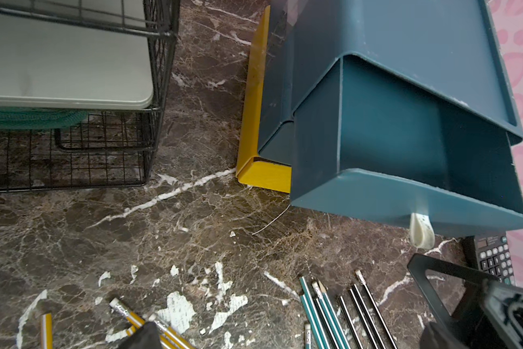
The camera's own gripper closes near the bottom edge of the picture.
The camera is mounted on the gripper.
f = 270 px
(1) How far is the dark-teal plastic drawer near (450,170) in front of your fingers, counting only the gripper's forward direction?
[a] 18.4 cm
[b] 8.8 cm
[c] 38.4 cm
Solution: [a]
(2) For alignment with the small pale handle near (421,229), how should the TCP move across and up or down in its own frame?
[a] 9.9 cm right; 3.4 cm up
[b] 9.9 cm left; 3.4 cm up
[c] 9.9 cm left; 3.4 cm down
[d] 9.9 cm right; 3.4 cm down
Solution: [d]
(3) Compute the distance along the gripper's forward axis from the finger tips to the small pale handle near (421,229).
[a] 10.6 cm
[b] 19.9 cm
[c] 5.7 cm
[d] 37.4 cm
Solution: [a]
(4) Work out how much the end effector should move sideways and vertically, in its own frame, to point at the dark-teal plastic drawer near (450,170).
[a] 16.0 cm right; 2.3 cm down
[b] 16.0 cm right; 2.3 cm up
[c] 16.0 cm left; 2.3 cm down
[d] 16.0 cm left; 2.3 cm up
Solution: [a]
